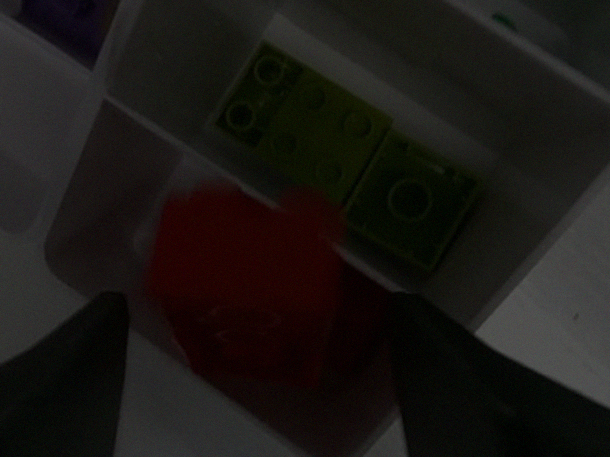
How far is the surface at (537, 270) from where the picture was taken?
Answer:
23.8 cm, roughly.
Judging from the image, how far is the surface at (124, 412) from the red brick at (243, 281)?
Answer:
Close to 14.3 cm.
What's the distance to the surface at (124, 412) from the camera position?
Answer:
About 24.8 cm from the camera.
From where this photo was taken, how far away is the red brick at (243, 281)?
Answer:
Roughly 12.6 cm from the viewpoint.
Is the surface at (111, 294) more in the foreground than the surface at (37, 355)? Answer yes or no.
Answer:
No.
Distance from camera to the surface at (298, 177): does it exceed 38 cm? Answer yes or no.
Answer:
No.
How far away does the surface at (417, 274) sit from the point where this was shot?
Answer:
Estimated at 22.0 cm.
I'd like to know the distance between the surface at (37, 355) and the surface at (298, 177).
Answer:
It comes to 12.2 cm.
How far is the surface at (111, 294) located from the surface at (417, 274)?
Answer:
roughly 10.4 cm
